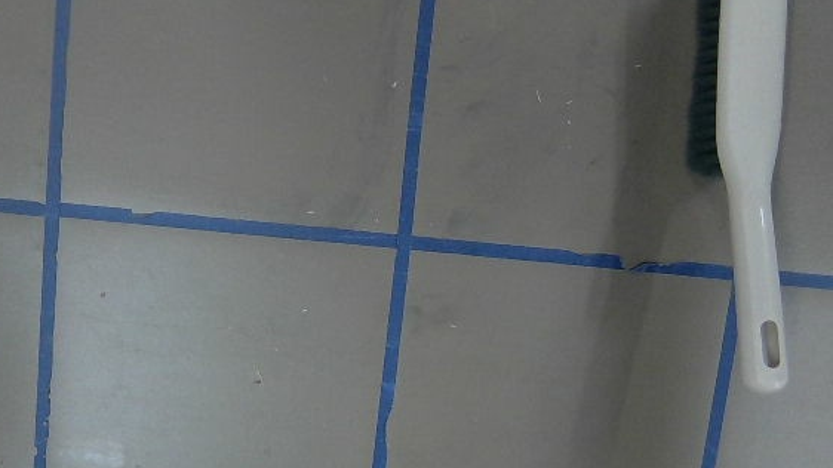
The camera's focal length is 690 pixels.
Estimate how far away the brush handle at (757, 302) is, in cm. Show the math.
Actual size ~ 12.8 cm
Edges: (747, 181), (766, 392)
Size in the image = sqrt((766 - 747)**2 + (392 - 181)**2) = 212 px
Distance = focal length * actual size / size in the image = 690 * 12.8 / 212 = 41.7 cm
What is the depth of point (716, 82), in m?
0.465
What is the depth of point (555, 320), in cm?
48.7
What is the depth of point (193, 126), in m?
0.469
